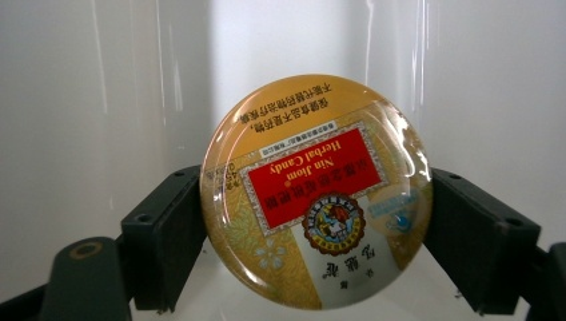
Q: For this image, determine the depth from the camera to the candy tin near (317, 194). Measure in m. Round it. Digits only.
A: 0.08
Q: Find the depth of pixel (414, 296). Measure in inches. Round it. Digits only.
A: 8
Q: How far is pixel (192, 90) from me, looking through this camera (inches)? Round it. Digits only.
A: 7
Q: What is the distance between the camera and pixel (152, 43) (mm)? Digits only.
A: 165
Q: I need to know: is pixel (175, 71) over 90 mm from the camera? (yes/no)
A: yes
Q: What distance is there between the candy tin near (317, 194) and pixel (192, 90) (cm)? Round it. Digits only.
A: 12
